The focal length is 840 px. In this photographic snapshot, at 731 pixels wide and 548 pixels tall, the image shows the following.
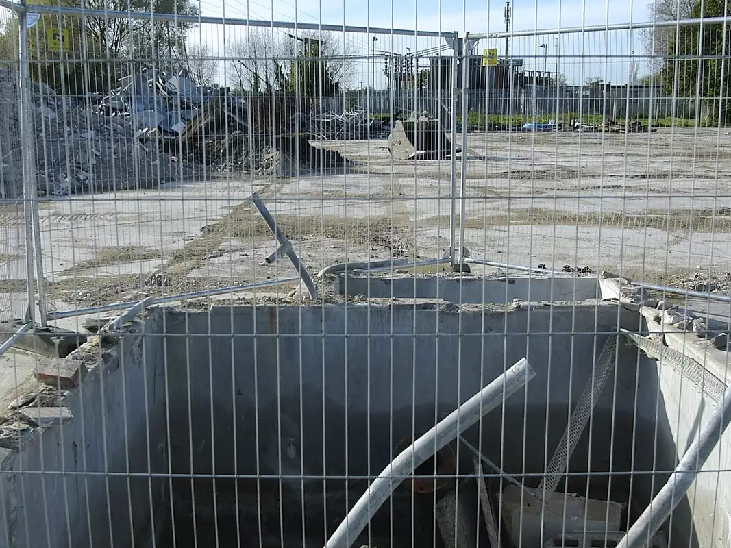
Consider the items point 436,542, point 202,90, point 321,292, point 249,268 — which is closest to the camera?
point 202,90

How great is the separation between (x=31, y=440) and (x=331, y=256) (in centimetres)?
742

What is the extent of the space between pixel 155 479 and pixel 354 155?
2.85 m

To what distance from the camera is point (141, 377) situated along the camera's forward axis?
19.4ft

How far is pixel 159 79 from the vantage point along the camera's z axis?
475 centimetres

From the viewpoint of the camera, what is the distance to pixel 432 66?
698cm

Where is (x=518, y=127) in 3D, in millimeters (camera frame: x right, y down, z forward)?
(1264, -1215, 7034)

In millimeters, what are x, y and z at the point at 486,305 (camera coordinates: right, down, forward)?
(967, 251, 6724)

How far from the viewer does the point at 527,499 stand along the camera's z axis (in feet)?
18.3

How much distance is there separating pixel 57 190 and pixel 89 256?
15.0 ft

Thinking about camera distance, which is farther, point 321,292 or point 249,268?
point 249,268

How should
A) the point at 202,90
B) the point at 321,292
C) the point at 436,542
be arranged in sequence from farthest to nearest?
the point at 321,292, the point at 436,542, the point at 202,90

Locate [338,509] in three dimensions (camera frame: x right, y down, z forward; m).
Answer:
(-0.21, 1.85, 6.49)

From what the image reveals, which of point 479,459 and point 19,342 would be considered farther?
point 19,342

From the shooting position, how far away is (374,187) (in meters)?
15.6

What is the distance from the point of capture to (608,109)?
5.88m

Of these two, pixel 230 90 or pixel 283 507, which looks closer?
pixel 230 90

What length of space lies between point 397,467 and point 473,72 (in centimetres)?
511

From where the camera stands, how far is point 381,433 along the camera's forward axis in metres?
6.75

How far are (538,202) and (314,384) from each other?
10790mm

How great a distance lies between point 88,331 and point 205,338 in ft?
2.87

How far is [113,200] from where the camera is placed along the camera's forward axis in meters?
4.06

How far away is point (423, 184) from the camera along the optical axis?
16.9 meters
